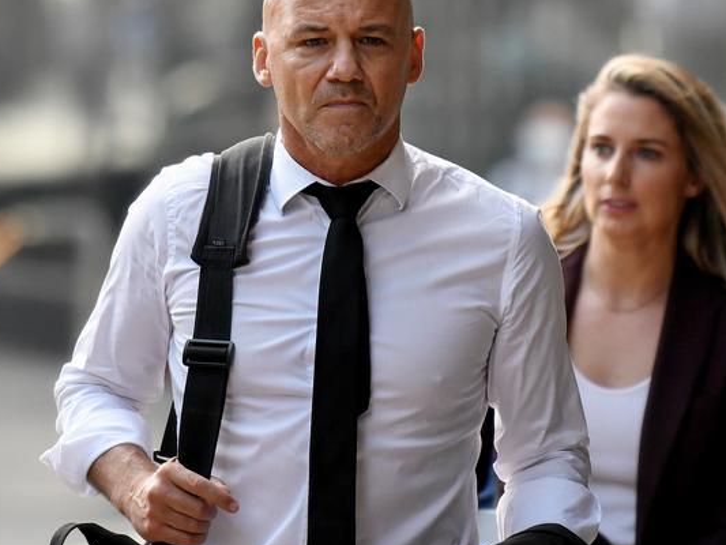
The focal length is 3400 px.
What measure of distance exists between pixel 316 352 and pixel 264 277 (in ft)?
0.58

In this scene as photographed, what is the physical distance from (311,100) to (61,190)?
18.3 m

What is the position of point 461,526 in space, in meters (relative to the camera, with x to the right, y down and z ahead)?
(0.15, 0.39, 5.21)

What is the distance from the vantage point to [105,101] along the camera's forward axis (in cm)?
2222

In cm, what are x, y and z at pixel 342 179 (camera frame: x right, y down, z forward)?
(-3, -14, 522)

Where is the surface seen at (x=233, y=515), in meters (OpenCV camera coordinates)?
(-0.19, 0.36, 5.06)

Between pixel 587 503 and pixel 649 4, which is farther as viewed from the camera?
pixel 649 4

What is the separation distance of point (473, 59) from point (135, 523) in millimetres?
16291

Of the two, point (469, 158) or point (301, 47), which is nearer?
point (301, 47)

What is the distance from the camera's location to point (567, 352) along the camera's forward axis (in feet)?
17.8

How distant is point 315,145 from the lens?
503 cm

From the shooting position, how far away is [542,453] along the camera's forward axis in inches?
210

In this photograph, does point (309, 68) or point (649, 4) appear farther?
point (649, 4)

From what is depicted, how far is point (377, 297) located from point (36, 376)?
16650mm

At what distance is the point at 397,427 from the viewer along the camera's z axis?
5025 mm

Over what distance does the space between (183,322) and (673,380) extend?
87.1 inches

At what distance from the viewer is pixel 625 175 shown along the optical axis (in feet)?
24.5

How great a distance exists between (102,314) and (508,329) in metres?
0.63

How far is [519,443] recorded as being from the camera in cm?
536

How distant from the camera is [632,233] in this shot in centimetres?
751

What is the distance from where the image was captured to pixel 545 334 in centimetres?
525
